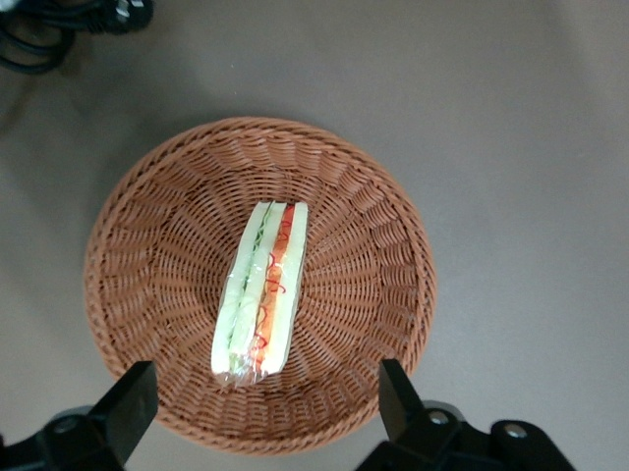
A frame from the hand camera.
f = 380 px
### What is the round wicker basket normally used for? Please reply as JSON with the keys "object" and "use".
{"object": "wicker basket", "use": "holding or serving food and small items"}

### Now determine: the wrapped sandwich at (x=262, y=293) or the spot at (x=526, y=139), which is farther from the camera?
The spot at (x=526, y=139).

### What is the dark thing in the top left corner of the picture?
A coiled black cable

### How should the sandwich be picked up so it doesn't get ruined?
Gently, without squeezing it

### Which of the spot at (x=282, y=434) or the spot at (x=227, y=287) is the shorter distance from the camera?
The spot at (x=227, y=287).

